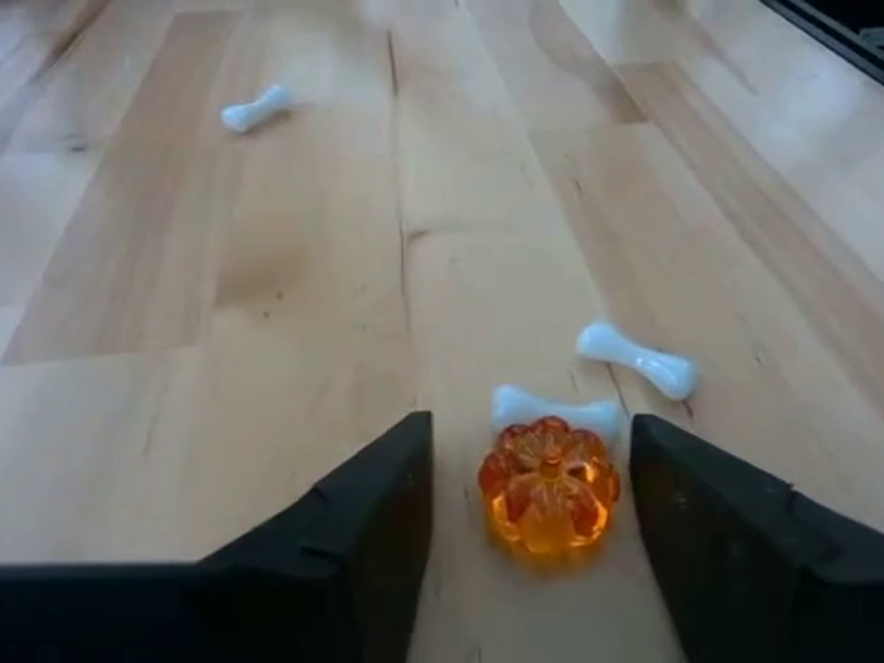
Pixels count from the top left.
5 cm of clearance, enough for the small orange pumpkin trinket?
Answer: yes
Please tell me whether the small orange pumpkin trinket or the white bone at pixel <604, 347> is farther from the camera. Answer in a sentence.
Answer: That's the white bone.
